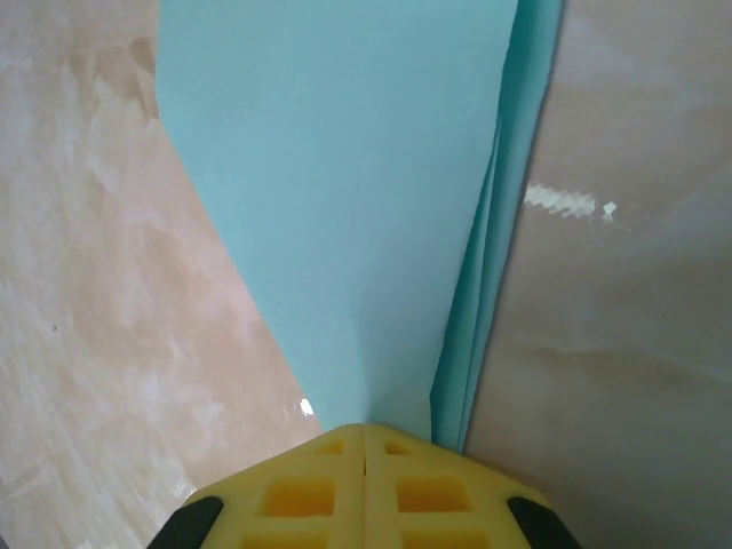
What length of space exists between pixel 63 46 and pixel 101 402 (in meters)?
0.120

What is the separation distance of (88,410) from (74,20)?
0.440ft

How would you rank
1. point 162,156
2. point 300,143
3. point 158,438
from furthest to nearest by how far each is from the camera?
point 158,438, point 162,156, point 300,143

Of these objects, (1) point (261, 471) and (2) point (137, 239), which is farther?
(2) point (137, 239)

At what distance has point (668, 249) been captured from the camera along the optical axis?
0.058 metres

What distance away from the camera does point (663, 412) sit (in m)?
0.061

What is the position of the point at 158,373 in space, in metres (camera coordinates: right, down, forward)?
(-0.063, 0.029, 0.136)

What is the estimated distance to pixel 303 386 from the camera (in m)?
0.100

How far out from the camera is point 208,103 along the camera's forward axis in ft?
0.338

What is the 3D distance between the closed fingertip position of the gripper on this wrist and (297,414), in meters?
0.020

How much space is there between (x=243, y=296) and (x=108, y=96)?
75 millimetres

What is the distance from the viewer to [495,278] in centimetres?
7.2

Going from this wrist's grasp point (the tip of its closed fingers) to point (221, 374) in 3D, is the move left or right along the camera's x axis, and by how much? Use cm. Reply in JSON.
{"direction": "left", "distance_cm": 3.9}

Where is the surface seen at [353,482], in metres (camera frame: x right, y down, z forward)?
(-0.002, 0.031, 0.068)

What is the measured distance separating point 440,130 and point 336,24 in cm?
2.9

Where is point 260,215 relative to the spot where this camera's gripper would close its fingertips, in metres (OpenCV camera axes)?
(-0.024, -0.049, 0.006)

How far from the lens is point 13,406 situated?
22.1 cm

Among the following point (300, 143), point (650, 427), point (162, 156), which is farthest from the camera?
point (162, 156)

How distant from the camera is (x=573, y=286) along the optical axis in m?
0.065

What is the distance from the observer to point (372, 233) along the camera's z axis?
0.084m

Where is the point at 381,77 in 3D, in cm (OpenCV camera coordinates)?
(0.3, -3.5, 7.7)

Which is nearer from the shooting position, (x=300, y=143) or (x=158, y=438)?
(x=300, y=143)

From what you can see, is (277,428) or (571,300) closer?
(571,300)

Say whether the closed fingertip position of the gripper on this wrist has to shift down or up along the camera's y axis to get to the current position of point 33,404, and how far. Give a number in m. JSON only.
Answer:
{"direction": "down", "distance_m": 0.022}

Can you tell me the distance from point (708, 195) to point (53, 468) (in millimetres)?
255

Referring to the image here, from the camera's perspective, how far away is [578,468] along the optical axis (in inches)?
2.72
